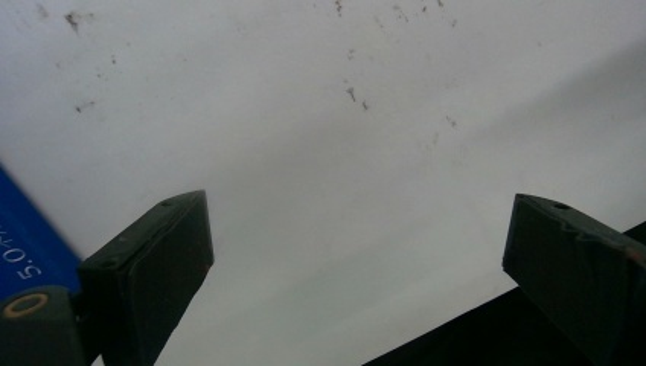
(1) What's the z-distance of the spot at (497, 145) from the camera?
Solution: 19.7 centimetres
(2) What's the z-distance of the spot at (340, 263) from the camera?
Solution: 20.6 centimetres
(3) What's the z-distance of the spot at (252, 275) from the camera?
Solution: 20.3 centimetres
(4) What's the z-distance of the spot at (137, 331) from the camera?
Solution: 6.3 centimetres
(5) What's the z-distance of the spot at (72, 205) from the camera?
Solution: 18.4 centimetres
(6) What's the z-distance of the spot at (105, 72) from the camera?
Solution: 17.0 centimetres
